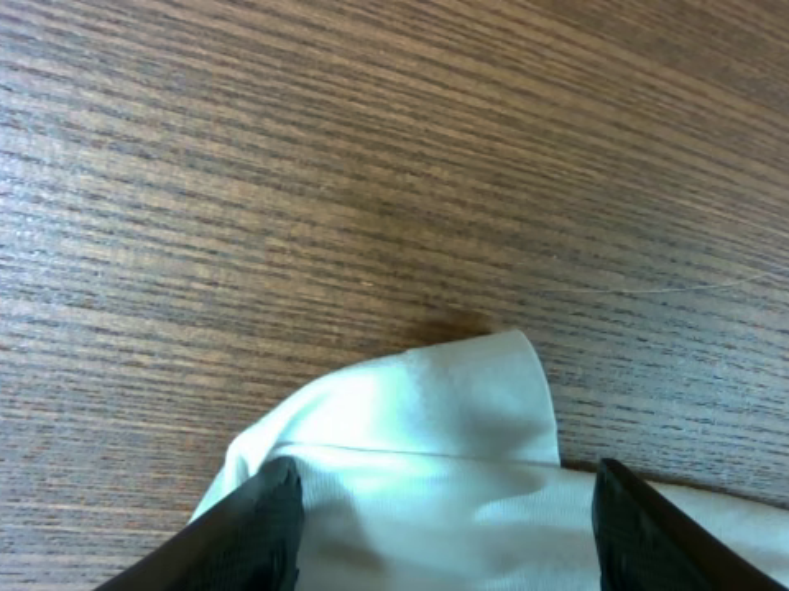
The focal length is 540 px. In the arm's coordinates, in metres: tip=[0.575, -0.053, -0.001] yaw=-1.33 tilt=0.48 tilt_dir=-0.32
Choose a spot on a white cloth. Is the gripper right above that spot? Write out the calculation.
White cloth: at (446, 503)
Spot straight below the gripper: (433, 467)
Gap right in the image ≈ 0.002 m
Gap up in the image ≈ -0.008 m
Image right, in the arm's axes = (cos(yaw), sin(yaw)) = (cos(-1.33), sin(-1.33)) = (0.238, -0.971)
Image up, in the arm's axes = (-sin(yaw), cos(yaw)) = (0.971, 0.238)
Move = gap right × image right + gap up × image up = 0.002 × (0.238, -0.971) + (-0.008) × (0.971, 0.238) = (-0.007, -0.004) m
Target = tip + move = (0.575, -0.053) + (-0.007, -0.004) = (0.568, -0.057) m
Length of the move = √((-0.007)² + (-0.004)²) = 0.008 m
Lined up (within 0.02 m)? 0.008 < 0.02, so yes
